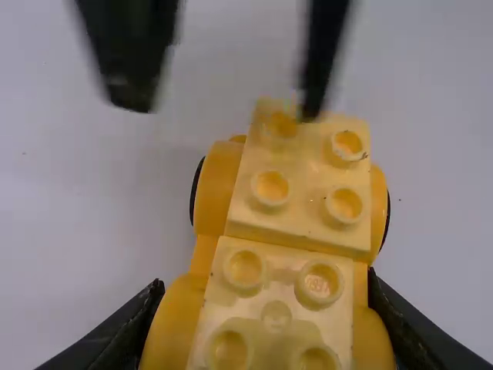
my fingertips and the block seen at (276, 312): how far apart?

roughly 34 mm

